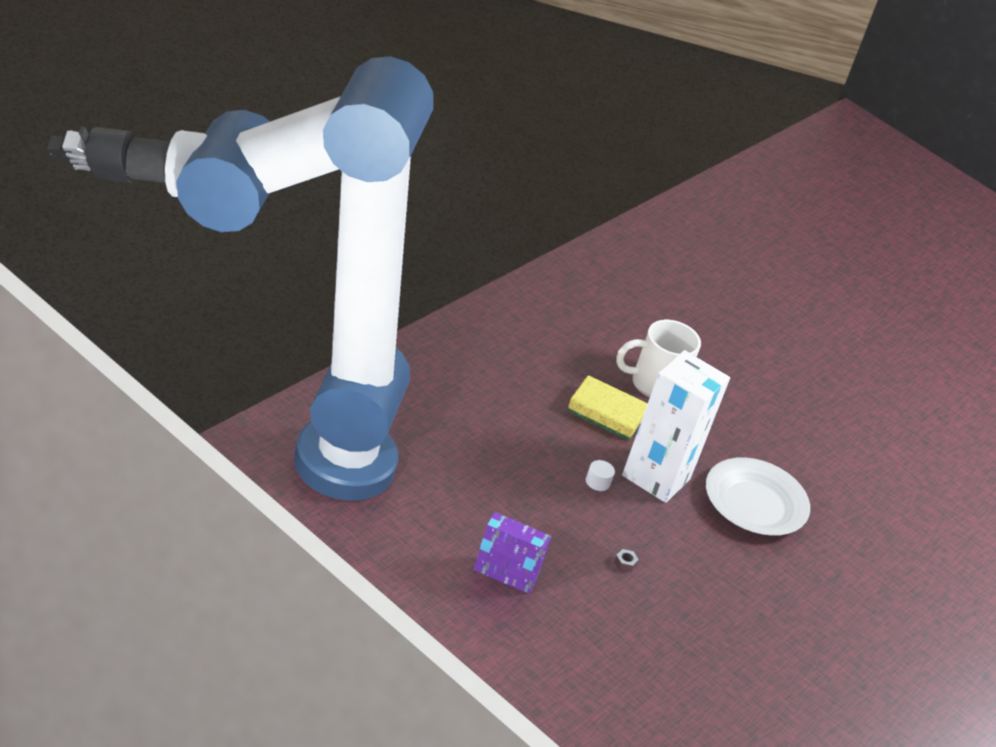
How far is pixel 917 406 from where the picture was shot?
296.4 cm

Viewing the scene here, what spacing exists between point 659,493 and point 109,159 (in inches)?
34.11

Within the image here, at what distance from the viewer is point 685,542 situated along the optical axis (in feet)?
8.634

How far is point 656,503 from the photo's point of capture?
267.7 centimetres

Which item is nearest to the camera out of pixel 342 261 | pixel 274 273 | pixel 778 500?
pixel 342 261

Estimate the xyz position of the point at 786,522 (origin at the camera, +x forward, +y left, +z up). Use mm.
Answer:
(2690, -393, -203)

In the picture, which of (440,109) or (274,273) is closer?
(274,273)

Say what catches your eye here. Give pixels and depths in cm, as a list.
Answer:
- nut (624,563): 255.7 cm

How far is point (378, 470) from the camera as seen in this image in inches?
100.64

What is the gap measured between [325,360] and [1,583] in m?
1.905

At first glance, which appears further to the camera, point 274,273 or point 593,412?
point 274,273

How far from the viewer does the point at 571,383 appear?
282.7 centimetres

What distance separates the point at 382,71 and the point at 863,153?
1457 mm

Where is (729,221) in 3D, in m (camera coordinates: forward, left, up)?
(3.225, -0.378, 0.249)

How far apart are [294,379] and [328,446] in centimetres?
150.2

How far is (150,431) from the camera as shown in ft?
6.187

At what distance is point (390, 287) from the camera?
2.376 metres

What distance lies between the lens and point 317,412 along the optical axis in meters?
2.476
